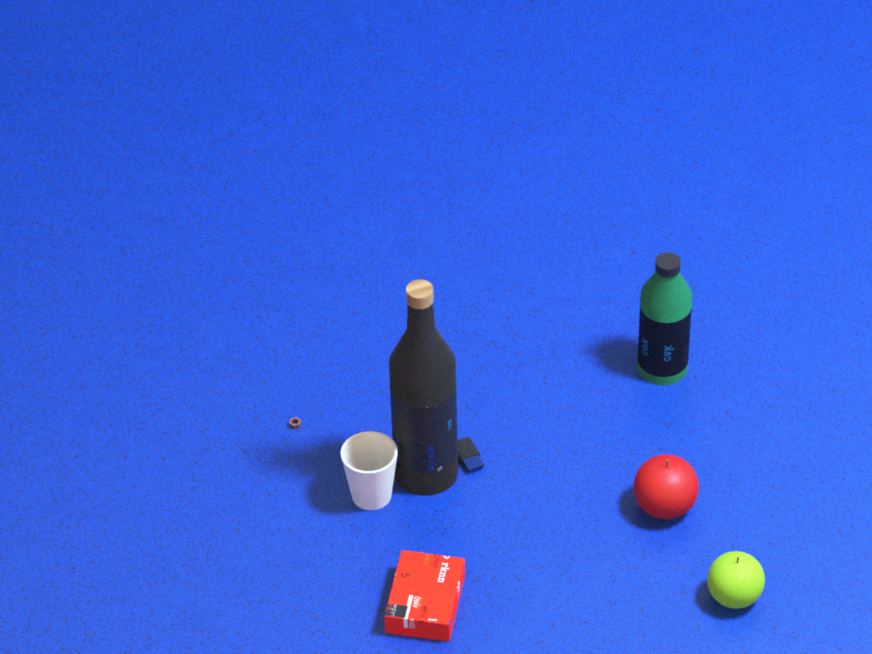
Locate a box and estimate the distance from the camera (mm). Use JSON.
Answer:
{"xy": [424, 595], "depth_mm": 3086}

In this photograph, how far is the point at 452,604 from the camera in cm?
307.5

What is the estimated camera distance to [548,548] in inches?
124.86

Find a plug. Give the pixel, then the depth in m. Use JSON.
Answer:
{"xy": [469, 455], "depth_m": 3.261}

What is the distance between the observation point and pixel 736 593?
306.4 cm

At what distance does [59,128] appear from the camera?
3717 millimetres

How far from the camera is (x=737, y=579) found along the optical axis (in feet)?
10.047

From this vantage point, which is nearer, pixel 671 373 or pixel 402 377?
pixel 402 377

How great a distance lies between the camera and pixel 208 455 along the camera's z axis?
3285 millimetres

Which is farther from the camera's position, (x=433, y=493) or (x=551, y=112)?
(x=551, y=112)

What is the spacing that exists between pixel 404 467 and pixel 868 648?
1.880 feet

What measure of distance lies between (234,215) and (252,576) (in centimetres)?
61.4

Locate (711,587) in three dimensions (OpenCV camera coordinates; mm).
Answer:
(308, 291, 3081)

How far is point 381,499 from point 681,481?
35.0 centimetres

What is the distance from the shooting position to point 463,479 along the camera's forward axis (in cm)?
325.0

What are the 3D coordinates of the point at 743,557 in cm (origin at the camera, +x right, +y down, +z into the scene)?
(34.4, 25.8, 307.9)

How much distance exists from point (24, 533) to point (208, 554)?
0.723ft

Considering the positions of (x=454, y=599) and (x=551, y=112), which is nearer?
(x=454, y=599)

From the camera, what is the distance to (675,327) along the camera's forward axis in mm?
3283
